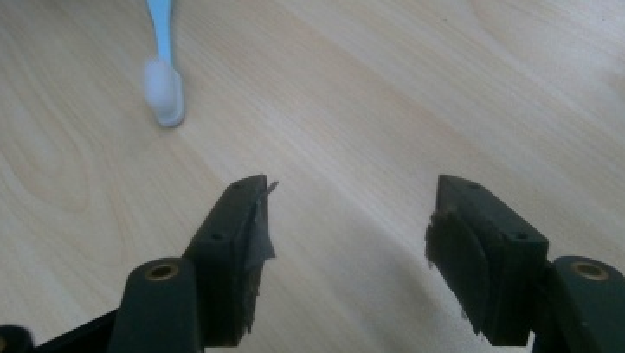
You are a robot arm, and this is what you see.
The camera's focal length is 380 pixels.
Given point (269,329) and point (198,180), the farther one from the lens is point (198,180).
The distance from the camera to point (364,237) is 0.138 meters.
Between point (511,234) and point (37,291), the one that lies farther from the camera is point (37,291).
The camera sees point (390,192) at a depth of 0.145 meters.
